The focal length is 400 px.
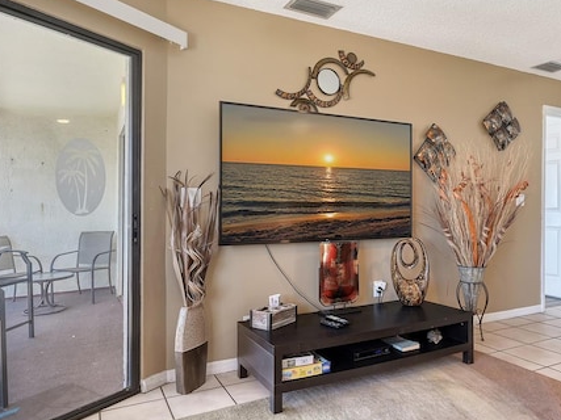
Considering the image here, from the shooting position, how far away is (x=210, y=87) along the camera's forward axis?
2.68 meters

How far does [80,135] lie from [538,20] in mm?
3276

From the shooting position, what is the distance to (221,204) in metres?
2.67

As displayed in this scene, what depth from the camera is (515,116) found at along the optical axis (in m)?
4.05

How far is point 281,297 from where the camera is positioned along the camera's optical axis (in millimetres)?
2921

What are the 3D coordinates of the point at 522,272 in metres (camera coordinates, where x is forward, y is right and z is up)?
(4.11, 2.43, -0.63)

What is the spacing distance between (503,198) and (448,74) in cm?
123

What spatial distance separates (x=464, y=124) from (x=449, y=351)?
2.07 meters

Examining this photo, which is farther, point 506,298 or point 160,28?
point 506,298

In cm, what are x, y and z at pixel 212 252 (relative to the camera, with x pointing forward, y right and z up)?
(265, -45, -28)

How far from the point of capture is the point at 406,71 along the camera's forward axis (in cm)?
346

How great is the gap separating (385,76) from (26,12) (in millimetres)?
2539

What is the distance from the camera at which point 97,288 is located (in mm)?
2408

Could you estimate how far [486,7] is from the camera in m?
2.81

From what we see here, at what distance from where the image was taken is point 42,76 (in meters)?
2.12

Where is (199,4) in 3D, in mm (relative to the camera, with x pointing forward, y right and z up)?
(2644, -538, 1356)

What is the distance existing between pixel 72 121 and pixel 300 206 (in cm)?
155

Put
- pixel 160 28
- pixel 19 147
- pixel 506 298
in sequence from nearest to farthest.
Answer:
pixel 19 147 → pixel 160 28 → pixel 506 298

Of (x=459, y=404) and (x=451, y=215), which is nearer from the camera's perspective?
(x=459, y=404)

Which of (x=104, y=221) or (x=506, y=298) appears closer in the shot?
(x=104, y=221)

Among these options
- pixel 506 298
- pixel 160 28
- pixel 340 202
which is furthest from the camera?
pixel 506 298

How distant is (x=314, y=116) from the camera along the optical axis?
299cm

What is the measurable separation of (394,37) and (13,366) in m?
3.43
